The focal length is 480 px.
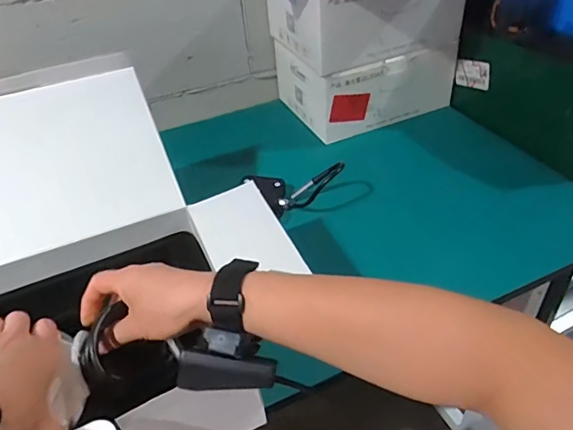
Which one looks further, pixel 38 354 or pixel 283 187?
pixel 283 187

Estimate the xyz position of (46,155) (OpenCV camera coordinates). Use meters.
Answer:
(-0.271, -0.068, 0.549)

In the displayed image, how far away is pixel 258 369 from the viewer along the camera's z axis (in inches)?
13.52

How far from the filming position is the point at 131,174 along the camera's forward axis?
552 mm

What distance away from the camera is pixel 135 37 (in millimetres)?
812

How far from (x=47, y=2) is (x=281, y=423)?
0.99 m

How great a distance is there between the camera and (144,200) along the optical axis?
0.54m

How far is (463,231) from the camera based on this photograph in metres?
0.93

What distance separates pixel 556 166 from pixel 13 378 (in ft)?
2.63

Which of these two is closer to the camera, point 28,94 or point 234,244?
point 234,244

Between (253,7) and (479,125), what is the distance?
45.3 cm

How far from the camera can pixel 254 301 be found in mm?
355

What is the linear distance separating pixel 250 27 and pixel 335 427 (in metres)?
0.88

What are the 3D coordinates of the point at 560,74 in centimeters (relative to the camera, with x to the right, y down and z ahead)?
(41.0, -21.0, 72.2)

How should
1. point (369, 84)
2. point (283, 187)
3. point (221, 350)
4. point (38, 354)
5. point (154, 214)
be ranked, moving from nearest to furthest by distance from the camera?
point (221, 350) → point (38, 354) → point (154, 214) → point (283, 187) → point (369, 84)

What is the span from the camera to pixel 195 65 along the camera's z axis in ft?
2.91

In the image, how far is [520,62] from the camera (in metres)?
0.76

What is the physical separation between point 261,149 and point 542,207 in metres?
0.50

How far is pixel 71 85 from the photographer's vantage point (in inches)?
22.46

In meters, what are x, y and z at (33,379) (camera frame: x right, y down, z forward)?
(-0.183, 0.119, 0.351)

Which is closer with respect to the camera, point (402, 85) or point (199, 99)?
point (402, 85)

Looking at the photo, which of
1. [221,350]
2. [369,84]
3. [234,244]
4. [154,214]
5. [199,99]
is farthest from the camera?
[199,99]

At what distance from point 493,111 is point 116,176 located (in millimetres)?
645
